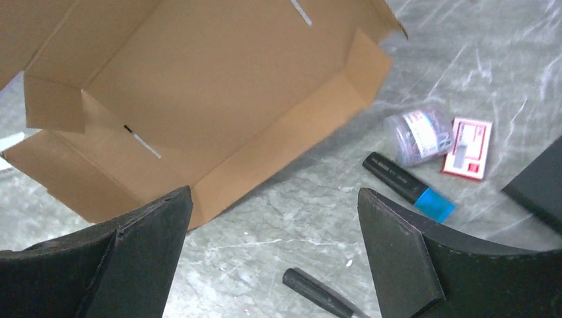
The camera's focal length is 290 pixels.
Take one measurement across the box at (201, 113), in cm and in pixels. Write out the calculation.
Real size ≈ 34.0 cm
Edges: (26, 113), (356, 113)
Size in pixels = 356 - 26 = 330 px
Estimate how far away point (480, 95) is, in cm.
34.7
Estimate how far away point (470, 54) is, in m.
0.372
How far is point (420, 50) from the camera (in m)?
0.396
